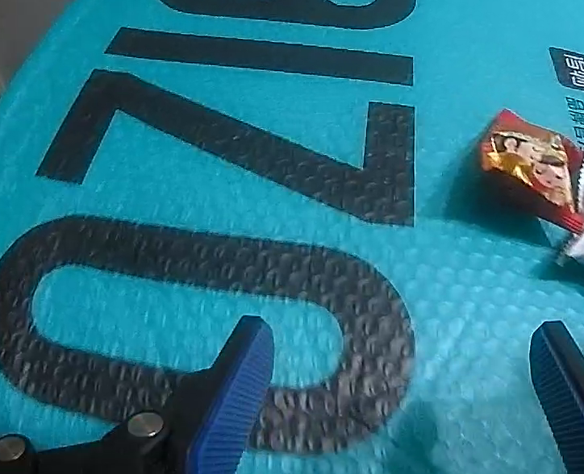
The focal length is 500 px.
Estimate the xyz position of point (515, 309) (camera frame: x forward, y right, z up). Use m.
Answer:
(0.182, 0.088, -0.030)

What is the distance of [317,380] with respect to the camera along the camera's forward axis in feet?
0.562

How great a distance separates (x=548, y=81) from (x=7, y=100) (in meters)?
0.308

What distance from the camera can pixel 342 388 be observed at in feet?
0.555

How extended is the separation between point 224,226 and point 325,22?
0.145m

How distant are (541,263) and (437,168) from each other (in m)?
0.064

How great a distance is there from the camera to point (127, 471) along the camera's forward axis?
0.071 m

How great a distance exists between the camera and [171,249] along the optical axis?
0.646 feet

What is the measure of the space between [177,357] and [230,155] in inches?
3.66

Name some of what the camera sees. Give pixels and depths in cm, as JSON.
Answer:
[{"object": "red packet", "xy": [527, 158], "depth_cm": 18.9}, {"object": "teal bubble mat", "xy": [157, 137], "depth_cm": 22.5}]

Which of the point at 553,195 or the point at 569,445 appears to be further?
the point at 553,195

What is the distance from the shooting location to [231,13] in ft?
0.900

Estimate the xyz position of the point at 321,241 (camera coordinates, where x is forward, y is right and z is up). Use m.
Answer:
(0.199, 0.012, -0.002)

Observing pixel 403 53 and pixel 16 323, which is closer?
pixel 16 323

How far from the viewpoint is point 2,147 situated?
0.217m

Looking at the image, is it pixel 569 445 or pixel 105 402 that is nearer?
pixel 569 445

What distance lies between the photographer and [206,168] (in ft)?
0.709

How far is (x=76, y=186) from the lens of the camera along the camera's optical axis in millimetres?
210
